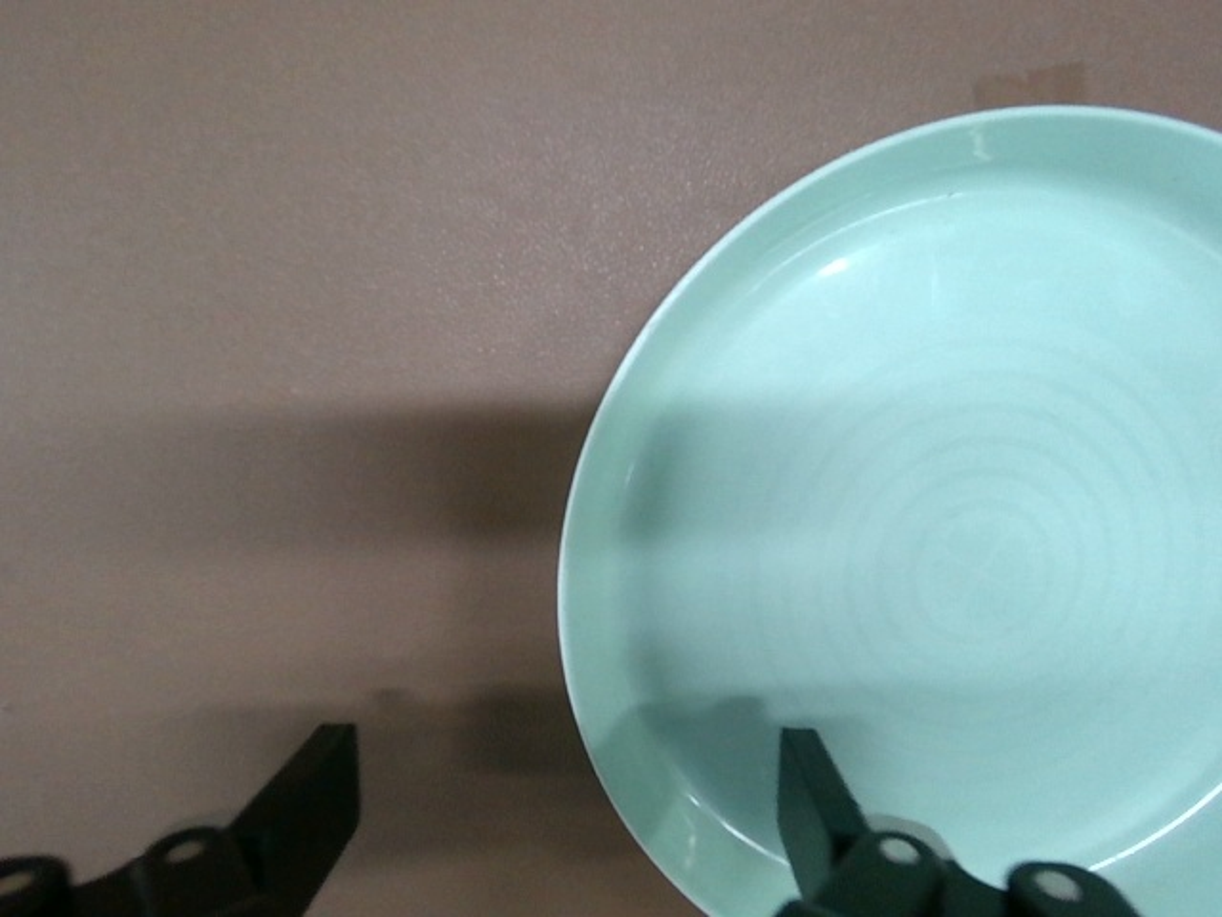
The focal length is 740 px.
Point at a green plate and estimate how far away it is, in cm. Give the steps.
Pixel: (898, 497)
Endpoints: (890, 138), (890, 816)
Span in the image = 816 − 138 = 678 px
Actual span ≈ 14.7 cm
Distance = focal length × actual span / span in the image = 740 × 14.7 / 678 = 16.0 cm
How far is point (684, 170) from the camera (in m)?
0.148
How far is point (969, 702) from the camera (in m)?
0.165
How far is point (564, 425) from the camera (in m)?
0.156
